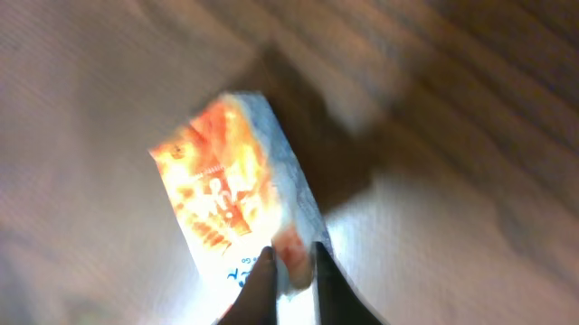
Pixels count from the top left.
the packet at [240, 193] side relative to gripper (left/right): Left.
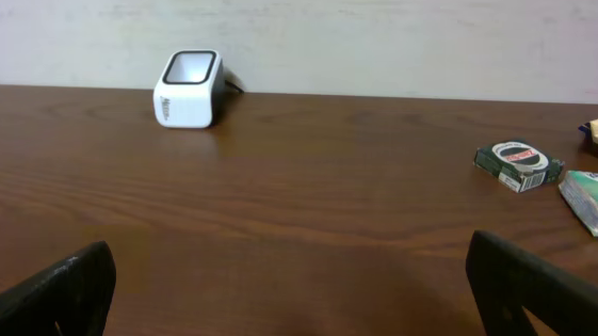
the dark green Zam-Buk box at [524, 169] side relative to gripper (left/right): Right.
